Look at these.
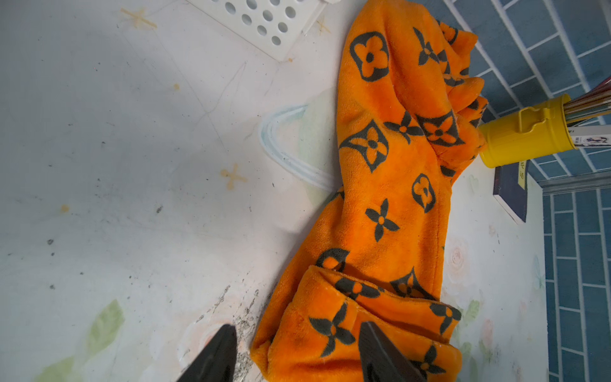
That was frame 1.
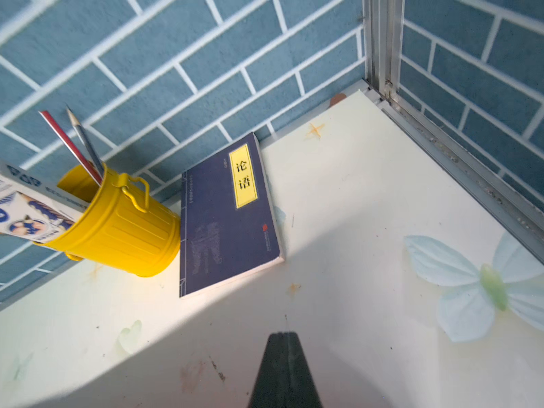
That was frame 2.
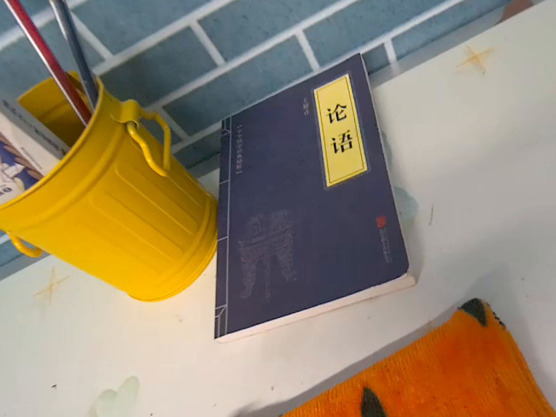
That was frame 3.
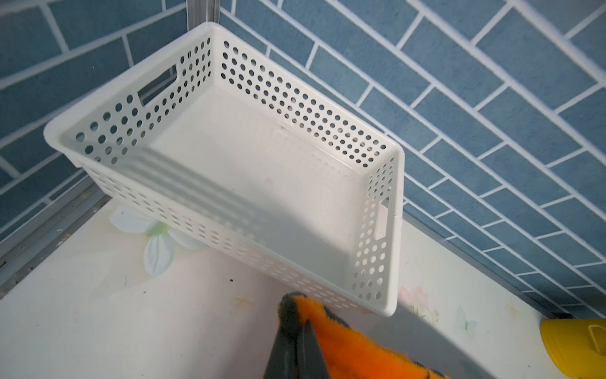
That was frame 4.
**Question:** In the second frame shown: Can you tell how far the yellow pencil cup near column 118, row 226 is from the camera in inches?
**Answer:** 9.5 inches

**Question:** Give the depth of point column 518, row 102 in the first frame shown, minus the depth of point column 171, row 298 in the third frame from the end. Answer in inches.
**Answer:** 6.9 inches

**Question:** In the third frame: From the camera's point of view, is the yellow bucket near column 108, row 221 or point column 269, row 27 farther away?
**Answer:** Point column 269, row 27

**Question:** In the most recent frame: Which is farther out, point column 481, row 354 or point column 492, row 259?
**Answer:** Point column 492, row 259

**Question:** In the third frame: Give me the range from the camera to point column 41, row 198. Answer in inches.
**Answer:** 9.7 inches

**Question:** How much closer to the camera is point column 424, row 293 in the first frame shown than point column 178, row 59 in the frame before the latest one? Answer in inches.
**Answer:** 2.8 inches

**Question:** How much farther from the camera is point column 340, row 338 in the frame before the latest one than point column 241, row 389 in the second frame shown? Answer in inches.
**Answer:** 1.6 inches

